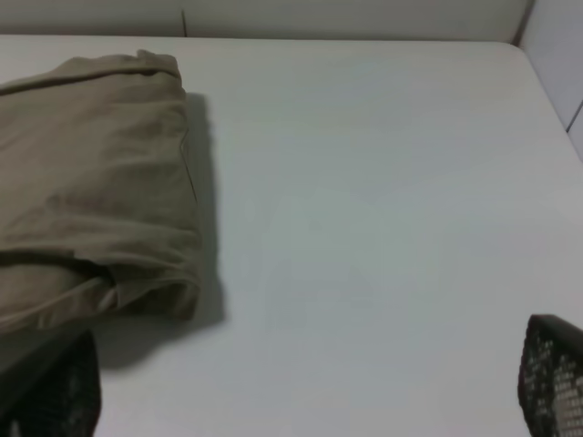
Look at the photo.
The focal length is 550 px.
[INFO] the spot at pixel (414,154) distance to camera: 56 centimeters
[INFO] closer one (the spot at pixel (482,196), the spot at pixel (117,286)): the spot at pixel (117,286)
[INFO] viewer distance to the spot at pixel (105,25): 65 centimeters
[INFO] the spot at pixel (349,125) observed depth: 58 centimeters
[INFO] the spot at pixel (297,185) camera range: 52 centimeters
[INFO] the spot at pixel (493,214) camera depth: 51 centimeters
